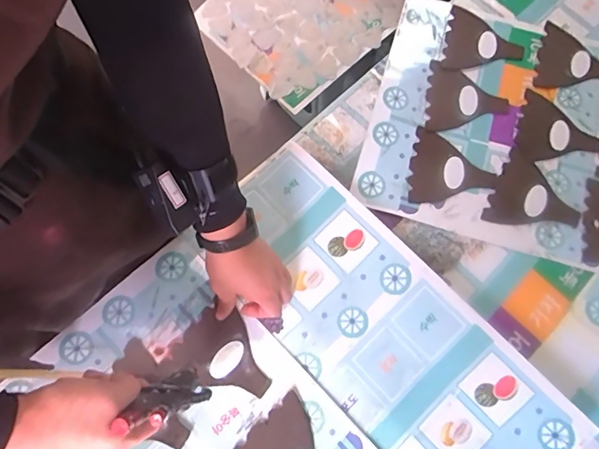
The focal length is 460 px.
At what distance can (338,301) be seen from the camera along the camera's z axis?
1.963 ft

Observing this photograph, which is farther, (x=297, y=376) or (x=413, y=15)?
(x=413, y=15)

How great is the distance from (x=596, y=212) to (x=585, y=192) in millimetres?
36

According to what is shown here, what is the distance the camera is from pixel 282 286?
1.834 ft

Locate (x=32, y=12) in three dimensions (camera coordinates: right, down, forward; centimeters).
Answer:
(-12.9, -10.3, 22.8)

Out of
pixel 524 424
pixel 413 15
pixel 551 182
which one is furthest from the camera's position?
pixel 413 15

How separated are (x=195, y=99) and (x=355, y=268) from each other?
0.302 metres

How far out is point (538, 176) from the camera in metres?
0.664

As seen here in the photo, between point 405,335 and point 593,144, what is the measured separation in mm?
421

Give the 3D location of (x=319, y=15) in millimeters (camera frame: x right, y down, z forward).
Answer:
(51, -530, 1163)

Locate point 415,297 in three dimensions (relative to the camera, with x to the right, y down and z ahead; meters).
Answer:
(0.149, 0.094, 0.581)

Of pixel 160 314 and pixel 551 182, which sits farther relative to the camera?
pixel 551 182

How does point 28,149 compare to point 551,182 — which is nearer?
point 28,149

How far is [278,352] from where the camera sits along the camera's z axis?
0.577m

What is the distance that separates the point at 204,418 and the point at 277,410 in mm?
86

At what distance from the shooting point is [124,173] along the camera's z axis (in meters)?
0.447

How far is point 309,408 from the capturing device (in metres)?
0.553

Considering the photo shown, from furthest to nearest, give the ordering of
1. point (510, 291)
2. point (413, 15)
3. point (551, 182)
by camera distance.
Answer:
1. point (413, 15)
2. point (551, 182)
3. point (510, 291)

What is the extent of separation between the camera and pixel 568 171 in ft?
2.159

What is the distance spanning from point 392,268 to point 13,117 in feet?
1.447

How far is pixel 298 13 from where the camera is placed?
3.845ft

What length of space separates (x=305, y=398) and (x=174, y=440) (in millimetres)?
159

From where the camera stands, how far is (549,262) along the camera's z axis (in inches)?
24.11
